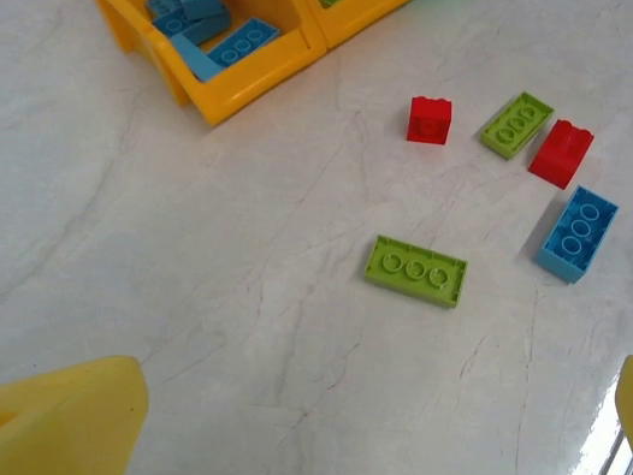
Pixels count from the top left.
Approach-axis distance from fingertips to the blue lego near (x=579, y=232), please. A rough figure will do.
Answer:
22 cm.
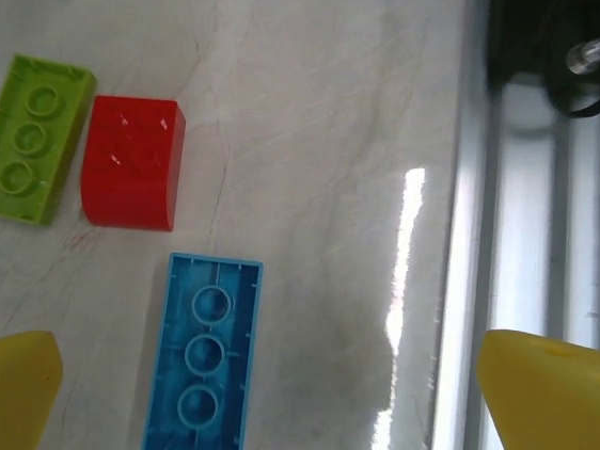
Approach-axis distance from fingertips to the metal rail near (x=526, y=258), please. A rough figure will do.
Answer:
7 cm.
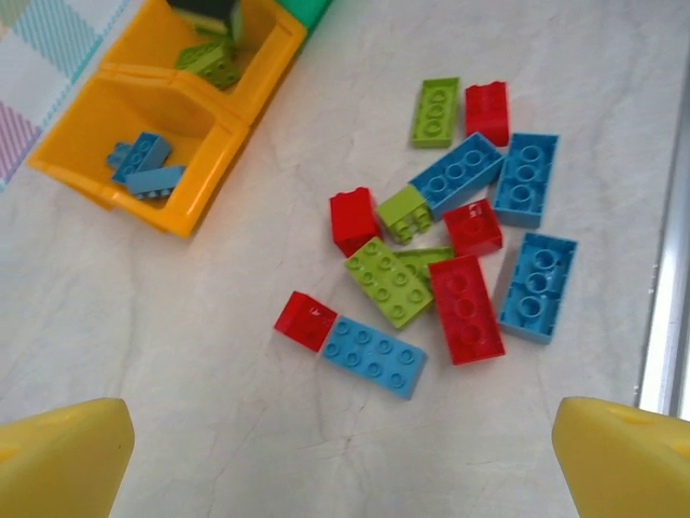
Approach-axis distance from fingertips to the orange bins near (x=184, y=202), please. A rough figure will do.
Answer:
28 cm.
